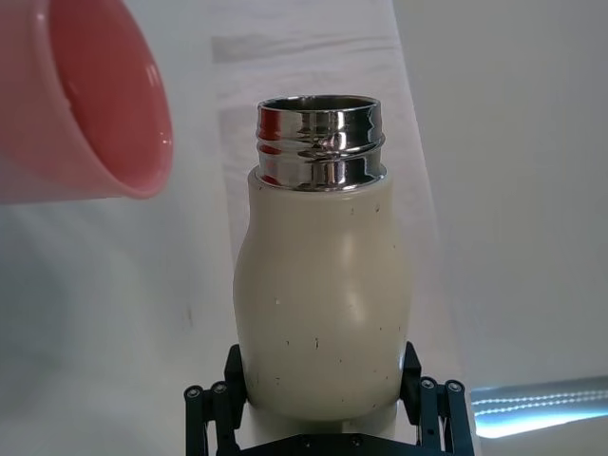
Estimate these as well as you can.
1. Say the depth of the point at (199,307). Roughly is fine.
38 cm
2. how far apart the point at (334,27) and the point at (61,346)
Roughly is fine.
64 cm
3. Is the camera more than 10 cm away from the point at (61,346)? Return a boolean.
true
